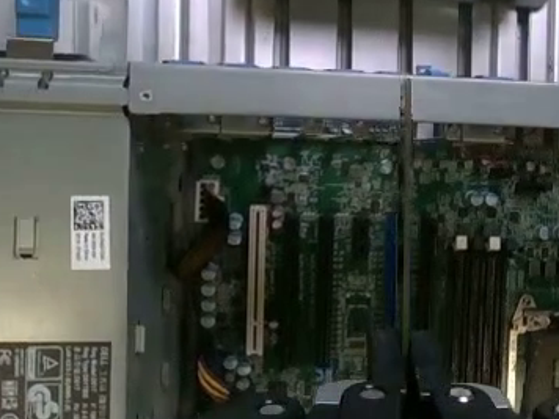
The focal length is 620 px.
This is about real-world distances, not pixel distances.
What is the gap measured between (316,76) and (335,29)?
18.3 centimetres

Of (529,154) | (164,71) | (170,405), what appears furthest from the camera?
(529,154)

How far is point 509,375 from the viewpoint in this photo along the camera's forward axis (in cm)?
37.9

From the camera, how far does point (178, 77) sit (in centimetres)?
21.4

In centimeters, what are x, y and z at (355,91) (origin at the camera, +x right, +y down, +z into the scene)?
(2.7, -4.2, 21.5)

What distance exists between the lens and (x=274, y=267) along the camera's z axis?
0.369m

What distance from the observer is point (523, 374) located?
14.93 inches

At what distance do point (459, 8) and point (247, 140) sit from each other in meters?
0.163

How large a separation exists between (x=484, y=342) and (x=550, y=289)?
0.054 meters

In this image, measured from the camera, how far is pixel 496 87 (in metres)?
0.217

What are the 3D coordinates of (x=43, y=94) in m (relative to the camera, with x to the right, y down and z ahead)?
(-0.078, -0.039, 0.214)

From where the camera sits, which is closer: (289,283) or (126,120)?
(126,120)

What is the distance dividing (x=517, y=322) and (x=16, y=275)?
0.943 feet

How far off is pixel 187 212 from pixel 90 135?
0.471 feet

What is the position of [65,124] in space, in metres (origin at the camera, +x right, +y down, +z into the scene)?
(-0.072, -0.029, 0.218)

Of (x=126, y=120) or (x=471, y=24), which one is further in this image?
(x=471, y=24)

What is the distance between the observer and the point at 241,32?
15.01 inches

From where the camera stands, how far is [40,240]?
22.1cm

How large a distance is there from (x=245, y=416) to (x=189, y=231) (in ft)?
0.849

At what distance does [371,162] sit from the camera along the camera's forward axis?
1.208ft

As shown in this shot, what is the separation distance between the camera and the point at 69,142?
21.8cm

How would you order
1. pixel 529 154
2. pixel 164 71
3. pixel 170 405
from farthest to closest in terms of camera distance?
pixel 529 154 > pixel 170 405 > pixel 164 71
